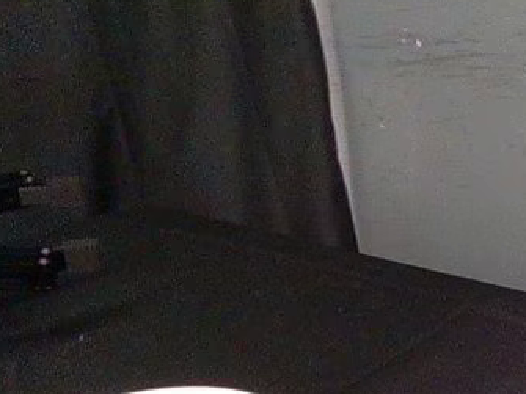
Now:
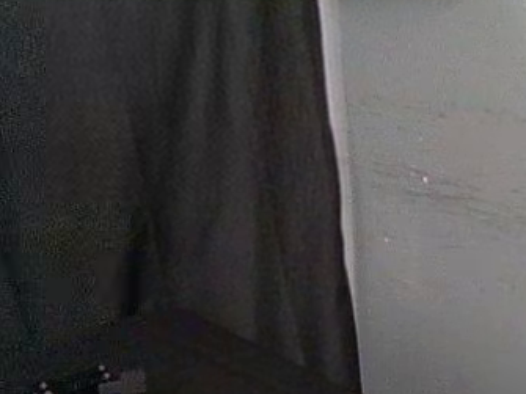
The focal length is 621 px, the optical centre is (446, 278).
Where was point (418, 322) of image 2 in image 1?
[421, 214]
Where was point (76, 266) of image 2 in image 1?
[33, 151]
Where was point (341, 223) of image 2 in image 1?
[330, 109]
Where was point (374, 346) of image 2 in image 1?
[375, 251]
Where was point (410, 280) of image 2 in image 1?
[409, 165]
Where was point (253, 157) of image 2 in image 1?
[226, 32]
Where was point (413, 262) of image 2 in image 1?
[411, 144]
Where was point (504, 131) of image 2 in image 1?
out of view
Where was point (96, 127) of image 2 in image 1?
out of view
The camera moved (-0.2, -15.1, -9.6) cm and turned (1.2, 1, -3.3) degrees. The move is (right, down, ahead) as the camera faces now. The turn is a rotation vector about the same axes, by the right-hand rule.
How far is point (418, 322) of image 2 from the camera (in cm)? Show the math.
In image 1: (421, 214)
Lens distortion: small
Corrected for the turn = (421, 214) rotated by (-1.2, -1, 3.3) degrees = (414, 225)
Shift in y = 225 - 322 = -97 px
Pixels from centre = 225 - 278 = -53 px
Depth = (focal length * move down - pixels from centre * move ahead) / shift = (621 * (-15.1) - (-53) * (-9.6)) / (-97) = (-9377.1 - 508.8) / (-97) = -9885.9 / (-97) = 101.9 cm
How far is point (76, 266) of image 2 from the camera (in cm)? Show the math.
In image 1: (33, 151)
Lens distortion: too large to triangulate
Estimated depth: about 84.0 cm
